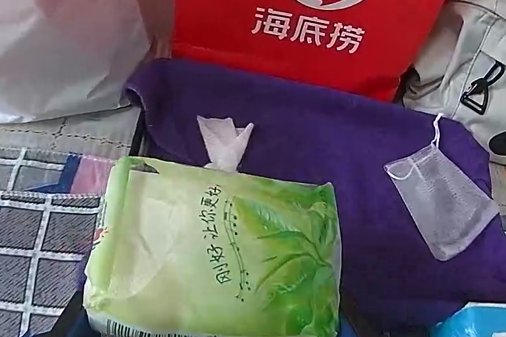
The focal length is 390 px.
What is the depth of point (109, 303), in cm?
9.4
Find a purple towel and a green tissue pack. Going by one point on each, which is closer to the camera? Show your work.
Purple towel: pixel (316, 135), depth ≈ 34.4 cm
Green tissue pack: pixel (215, 262), depth ≈ 10.1 cm
Depths: 10.1 < 34.4
Closer to the camera: green tissue pack
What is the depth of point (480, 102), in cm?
33.0
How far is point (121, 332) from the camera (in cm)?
9.5
